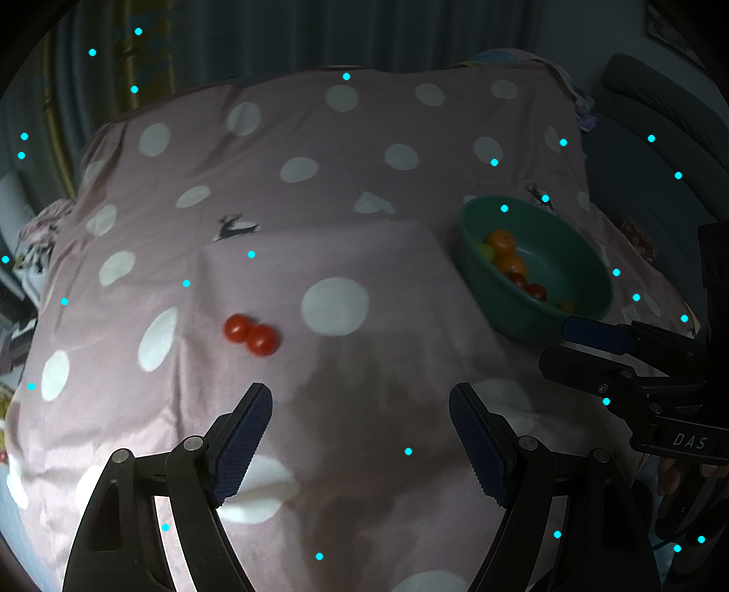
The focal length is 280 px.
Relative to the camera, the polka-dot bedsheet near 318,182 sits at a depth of 0.43 m.
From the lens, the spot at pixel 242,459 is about 0.08 m away.
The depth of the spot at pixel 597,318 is 0.20 m.
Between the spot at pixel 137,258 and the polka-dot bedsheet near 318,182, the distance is 0.31 m.
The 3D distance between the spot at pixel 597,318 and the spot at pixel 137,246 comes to 0.59 m.
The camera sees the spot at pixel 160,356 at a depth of 0.21 m.
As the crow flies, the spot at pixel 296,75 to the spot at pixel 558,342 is 0.63 m.
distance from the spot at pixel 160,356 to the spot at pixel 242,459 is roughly 0.19 m
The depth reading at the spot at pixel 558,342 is 0.24 m.
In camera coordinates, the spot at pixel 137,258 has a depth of 0.31 m.
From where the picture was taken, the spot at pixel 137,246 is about 0.32 m away.
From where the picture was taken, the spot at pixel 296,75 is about 0.41 m away.
